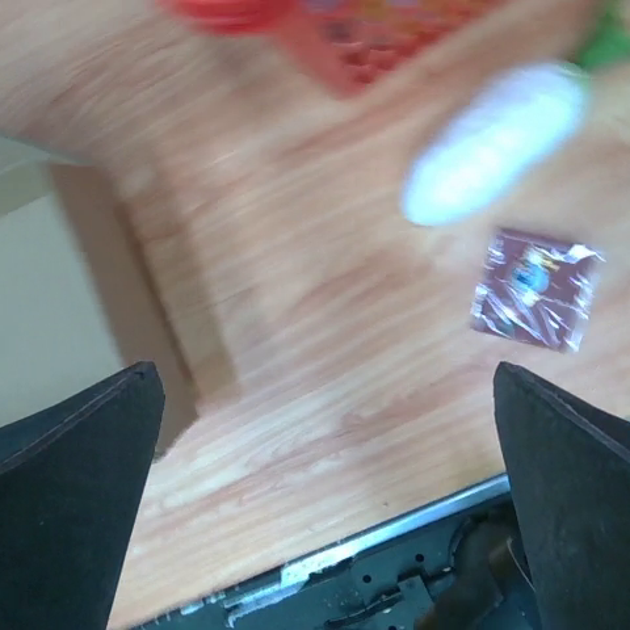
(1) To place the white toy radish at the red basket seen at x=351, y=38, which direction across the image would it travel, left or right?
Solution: left
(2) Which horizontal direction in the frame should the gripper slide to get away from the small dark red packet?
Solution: left
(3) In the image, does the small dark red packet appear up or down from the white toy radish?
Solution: down
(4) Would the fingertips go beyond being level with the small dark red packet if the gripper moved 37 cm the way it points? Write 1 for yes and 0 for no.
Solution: 1
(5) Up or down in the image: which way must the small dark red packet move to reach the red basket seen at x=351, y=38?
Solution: up
